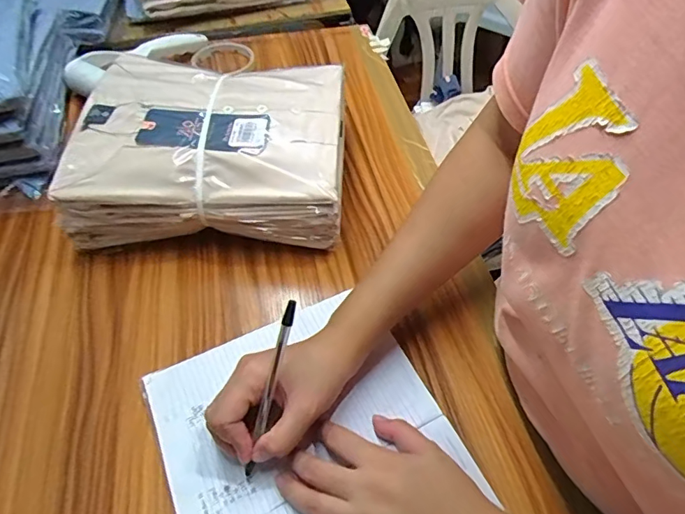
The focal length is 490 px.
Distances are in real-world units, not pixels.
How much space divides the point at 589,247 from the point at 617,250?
0.011m

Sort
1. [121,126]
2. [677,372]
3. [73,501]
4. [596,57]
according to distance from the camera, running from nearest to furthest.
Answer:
[677,372]
[596,57]
[73,501]
[121,126]

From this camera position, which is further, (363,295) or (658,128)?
(363,295)

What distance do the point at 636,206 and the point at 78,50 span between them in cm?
74.9

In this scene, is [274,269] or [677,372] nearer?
[677,372]

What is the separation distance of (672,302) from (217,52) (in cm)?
71.4

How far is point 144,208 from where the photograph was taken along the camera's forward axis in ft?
1.500

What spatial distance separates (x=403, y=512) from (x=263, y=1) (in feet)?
2.497

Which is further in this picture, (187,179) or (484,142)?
(187,179)

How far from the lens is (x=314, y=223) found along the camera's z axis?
17.96 inches

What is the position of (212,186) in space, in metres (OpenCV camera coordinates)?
(-0.117, -0.065, 0.456)

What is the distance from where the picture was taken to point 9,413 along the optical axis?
40.3 cm

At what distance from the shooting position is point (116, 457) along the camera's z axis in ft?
1.254

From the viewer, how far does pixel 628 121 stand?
0.171 m

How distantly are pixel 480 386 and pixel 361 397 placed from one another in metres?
0.100

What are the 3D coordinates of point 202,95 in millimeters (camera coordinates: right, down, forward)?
(-140, -163, 505)

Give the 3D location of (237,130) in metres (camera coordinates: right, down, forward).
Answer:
(-0.098, -0.119, 0.469)

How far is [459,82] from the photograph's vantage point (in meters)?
1.218

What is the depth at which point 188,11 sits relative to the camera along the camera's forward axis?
2.480ft

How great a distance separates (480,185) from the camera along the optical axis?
1.208 ft

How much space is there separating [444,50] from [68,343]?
1.046 meters

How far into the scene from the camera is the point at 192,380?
416 millimetres

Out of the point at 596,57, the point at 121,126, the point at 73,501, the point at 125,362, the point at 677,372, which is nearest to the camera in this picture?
the point at 677,372
